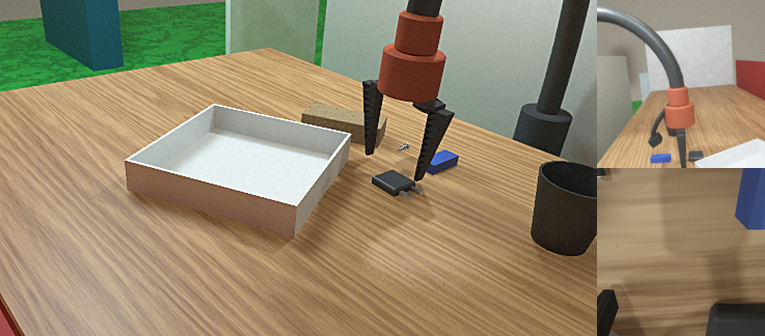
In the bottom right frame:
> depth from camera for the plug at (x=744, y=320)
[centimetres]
Approximately 9.4 cm.
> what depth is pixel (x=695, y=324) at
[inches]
Approximately 4.5 in.
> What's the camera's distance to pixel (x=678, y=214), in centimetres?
Approximately 7.5 cm.
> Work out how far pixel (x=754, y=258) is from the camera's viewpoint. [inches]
Approximately 3.5 in.
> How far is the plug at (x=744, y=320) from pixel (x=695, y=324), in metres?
Approximately 0.035 m.
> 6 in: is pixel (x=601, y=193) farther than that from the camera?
No.
